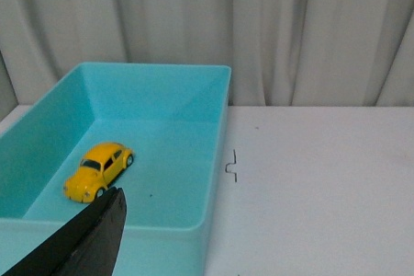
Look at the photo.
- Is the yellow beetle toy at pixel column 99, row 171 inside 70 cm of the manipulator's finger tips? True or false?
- True
